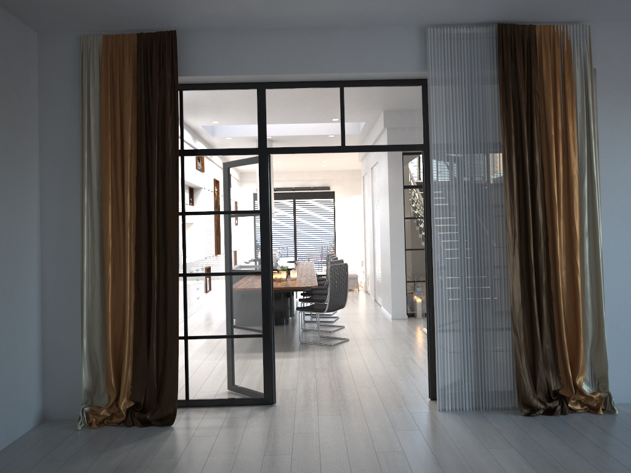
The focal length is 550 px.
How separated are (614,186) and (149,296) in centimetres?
380

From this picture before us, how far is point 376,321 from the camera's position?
862 cm

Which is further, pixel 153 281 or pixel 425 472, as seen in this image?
pixel 153 281

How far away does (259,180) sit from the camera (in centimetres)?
458

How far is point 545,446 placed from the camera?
11.6 feet

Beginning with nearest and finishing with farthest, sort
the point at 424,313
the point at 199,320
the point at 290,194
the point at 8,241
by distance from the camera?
1. the point at 8,241
2. the point at 199,320
3. the point at 424,313
4. the point at 290,194

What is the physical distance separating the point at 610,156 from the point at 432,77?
157 centimetres

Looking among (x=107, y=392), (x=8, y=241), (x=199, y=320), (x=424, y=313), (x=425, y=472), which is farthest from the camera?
(x=424, y=313)

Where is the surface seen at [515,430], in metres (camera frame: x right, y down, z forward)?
(1.41, 1.47, 3.85)

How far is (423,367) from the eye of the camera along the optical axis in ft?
18.5

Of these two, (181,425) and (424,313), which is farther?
(424,313)

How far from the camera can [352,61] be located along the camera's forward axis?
4.40m

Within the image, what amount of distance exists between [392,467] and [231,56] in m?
3.22

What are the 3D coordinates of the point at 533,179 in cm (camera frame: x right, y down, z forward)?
(171, -34, 430)

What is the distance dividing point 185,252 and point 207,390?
1158 millimetres

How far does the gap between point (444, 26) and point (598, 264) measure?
7.36ft

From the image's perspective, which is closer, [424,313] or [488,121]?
[488,121]

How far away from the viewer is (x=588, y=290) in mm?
4293

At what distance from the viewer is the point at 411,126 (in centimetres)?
461

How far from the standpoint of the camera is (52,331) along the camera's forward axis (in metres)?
4.32

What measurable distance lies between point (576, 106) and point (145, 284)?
12.1 feet

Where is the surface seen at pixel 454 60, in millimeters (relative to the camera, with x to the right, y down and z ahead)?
(1113, -1300, 4376)

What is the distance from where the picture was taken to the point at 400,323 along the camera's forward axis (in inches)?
330
